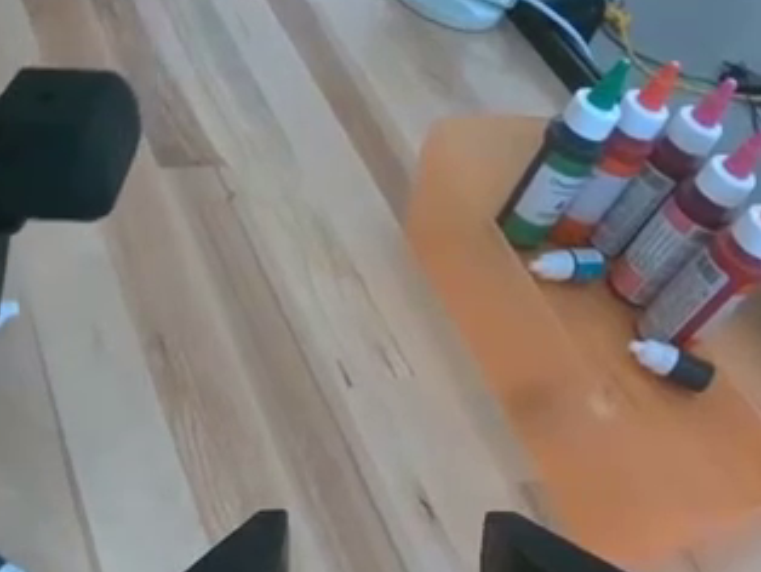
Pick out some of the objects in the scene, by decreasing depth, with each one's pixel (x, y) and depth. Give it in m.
1. small dropper bottle: [578, 265]; 0.467 m
2. small dropper bottle: [684, 369]; 0.444 m
3. red paint bottle: [691, 134]; 0.439 m
4. green paint bottle: [573, 144]; 0.426 m

